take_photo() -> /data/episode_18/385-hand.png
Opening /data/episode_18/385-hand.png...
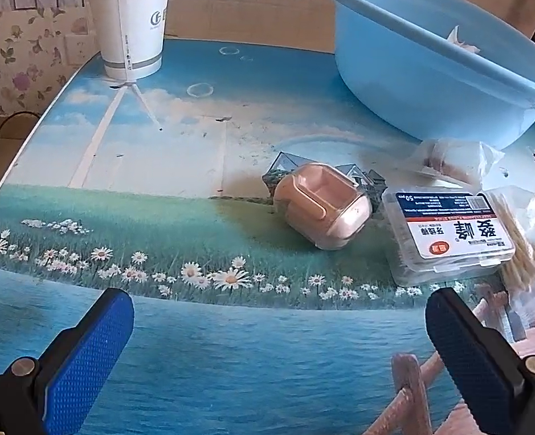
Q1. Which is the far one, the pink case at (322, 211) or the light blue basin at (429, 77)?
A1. the light blue basin

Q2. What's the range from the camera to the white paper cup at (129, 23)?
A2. 224mm

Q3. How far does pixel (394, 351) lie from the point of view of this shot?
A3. 151mm

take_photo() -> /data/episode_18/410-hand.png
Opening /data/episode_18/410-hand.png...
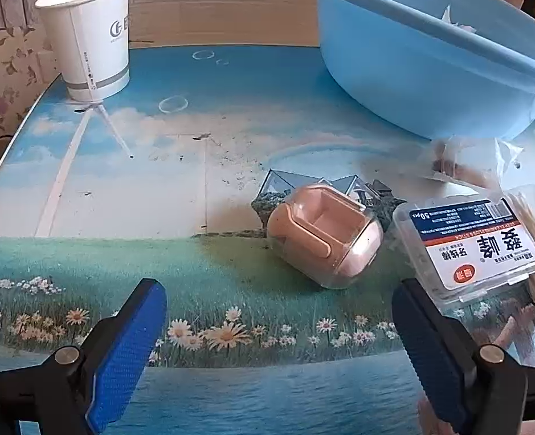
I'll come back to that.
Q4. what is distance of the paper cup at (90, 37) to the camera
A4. 193mm

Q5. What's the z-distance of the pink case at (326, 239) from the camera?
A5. 140mm

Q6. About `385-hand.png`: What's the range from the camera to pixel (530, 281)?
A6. 165mm

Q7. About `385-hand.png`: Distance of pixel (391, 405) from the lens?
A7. 134mm

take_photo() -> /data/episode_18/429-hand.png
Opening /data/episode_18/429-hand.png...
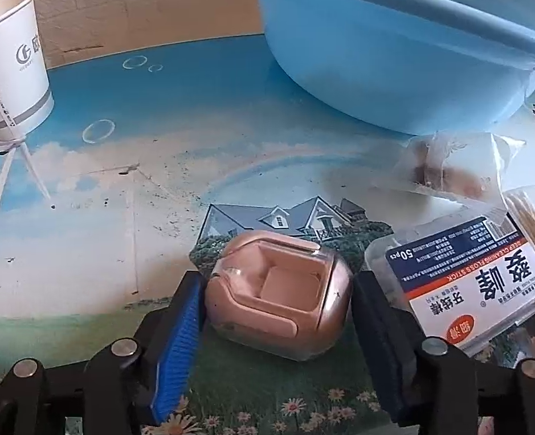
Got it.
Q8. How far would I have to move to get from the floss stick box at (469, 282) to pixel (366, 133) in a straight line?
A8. 111mm

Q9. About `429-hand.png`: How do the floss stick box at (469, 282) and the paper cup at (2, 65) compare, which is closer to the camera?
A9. the floss stick box

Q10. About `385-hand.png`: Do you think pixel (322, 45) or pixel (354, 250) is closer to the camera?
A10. pixel (354, 250)

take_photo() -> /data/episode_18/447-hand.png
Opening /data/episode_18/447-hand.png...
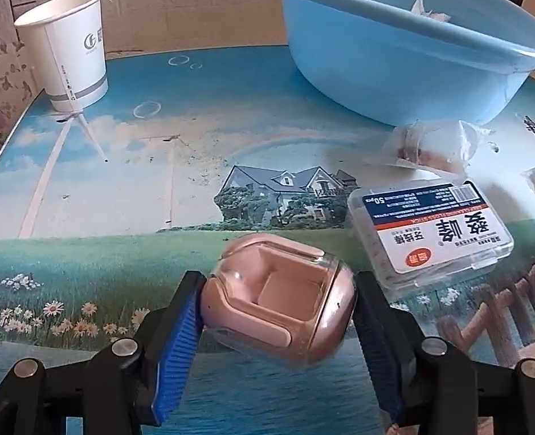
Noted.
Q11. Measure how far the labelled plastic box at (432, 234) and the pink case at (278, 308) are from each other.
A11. 86mm

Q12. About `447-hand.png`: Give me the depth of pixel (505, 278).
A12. 159mm

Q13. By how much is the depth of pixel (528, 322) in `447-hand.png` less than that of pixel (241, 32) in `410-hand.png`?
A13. 538mm

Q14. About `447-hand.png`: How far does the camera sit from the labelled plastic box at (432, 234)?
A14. 147mm

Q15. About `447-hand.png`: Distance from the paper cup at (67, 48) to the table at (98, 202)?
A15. 122mm

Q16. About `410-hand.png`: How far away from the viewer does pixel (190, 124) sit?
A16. 221mm

